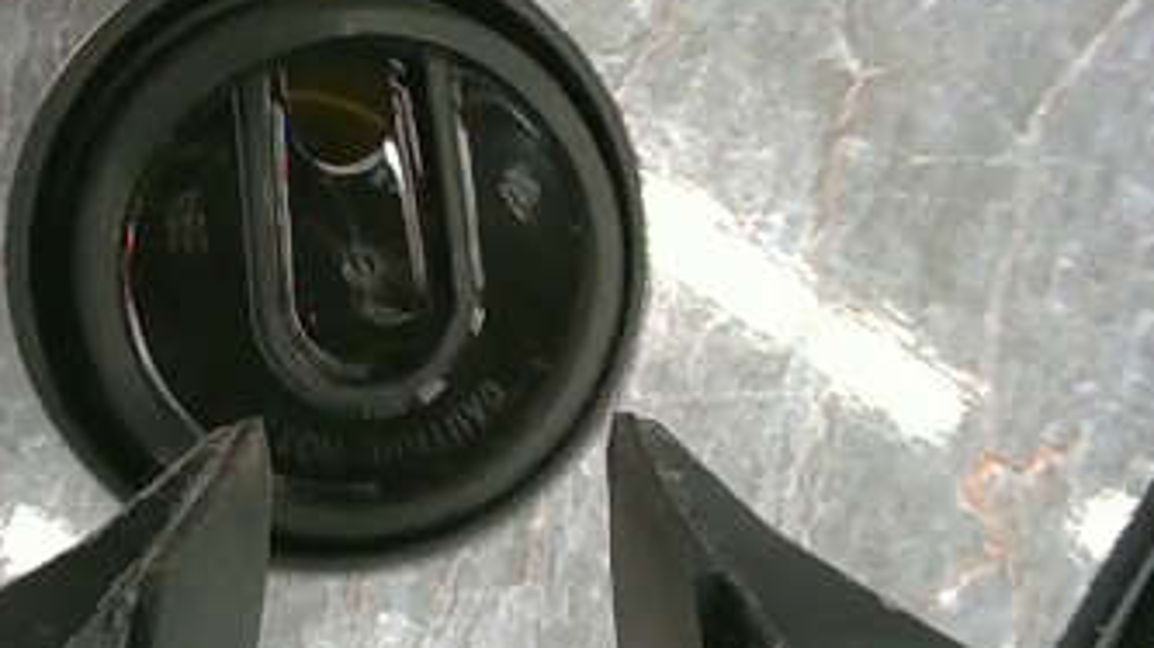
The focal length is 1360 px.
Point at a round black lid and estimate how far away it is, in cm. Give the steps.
Position in the image: (327, 192)
Edges: (35, 121), (623, 358)
Span in the image = √((623 − 35)² + (358 − 121)²) = 634 px
Physical span ≈ 8.4 cm
Distance = focal length × physical span ÷ span in the image = 1360 × 8.4 ÷ 634 = 18.0 cm
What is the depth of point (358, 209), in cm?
17.7
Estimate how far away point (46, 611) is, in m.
0.092
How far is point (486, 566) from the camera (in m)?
0.289
